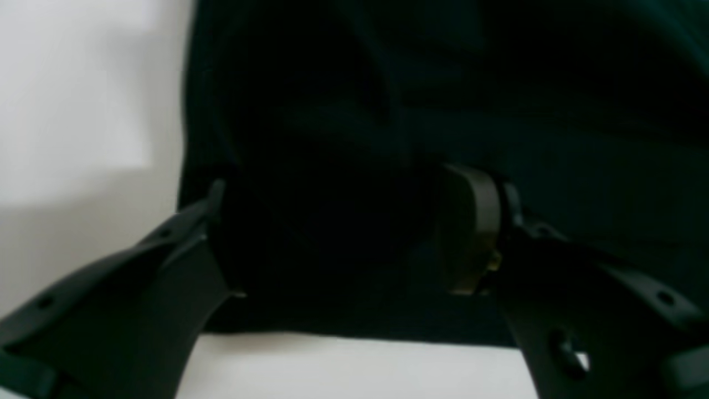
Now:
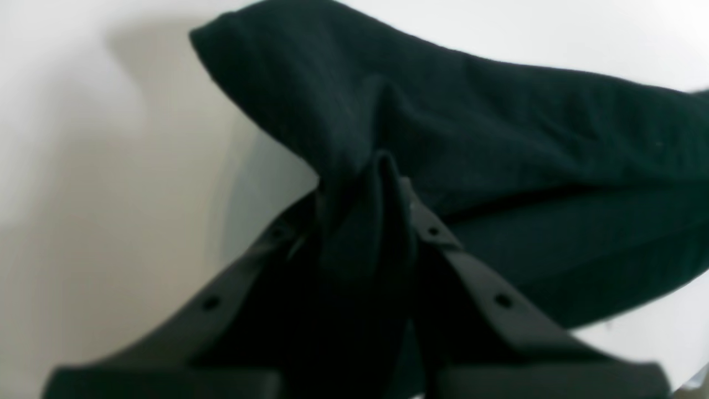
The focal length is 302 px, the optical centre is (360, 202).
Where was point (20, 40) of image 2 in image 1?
out of view
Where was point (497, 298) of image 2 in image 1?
on the gripper
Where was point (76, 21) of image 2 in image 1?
out of view
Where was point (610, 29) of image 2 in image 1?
out of view
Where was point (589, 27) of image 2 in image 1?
out of view
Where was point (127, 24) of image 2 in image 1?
out of view
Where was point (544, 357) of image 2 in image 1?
on the gripper
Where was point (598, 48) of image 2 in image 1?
out of view
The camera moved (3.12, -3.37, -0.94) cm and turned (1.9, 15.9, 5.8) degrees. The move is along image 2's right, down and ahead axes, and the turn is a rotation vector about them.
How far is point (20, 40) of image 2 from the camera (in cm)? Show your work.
Same point in image 1: out of view, so can't triangulate
Depth ≈ 11.2 cm
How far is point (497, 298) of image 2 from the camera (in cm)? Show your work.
Same point in image 1: it moves with the camera, so can't triangulate
Depth ≈ 6.4 cm
